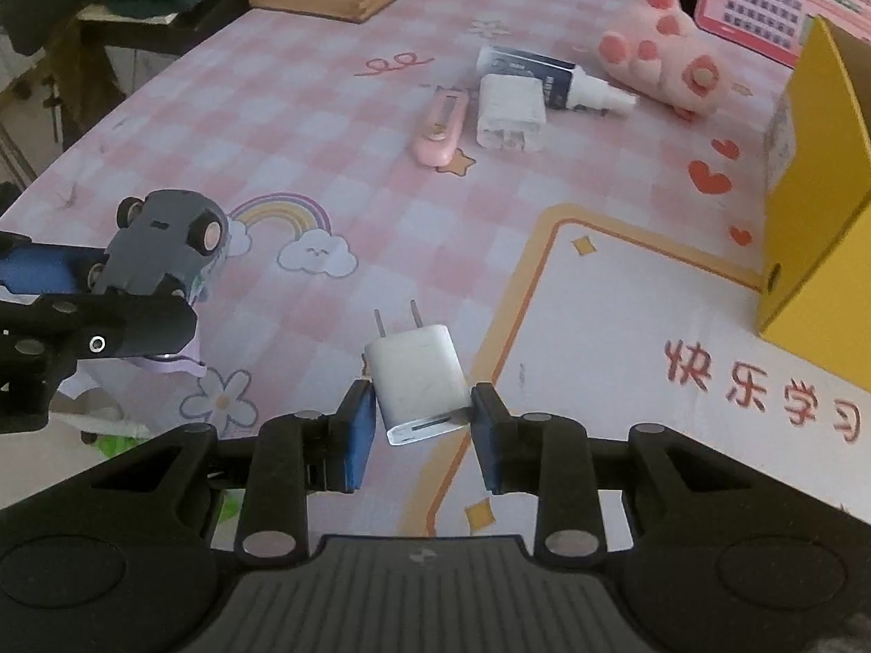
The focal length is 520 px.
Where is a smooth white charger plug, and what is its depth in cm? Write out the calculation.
Location: (417, 382)
Endpoints: (373, 382), (458, 359)
Apparent span = sqrt((458 - 373)^2 + (382 - 359)^2) = 88 px
Actual span: about 2.4 cm
Distance = focal length * actual span / apparent span = 520 * 2.4 / 88 = 14.2 cm
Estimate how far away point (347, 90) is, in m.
0.368
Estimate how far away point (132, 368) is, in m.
0.236
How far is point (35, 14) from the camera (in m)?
0.481
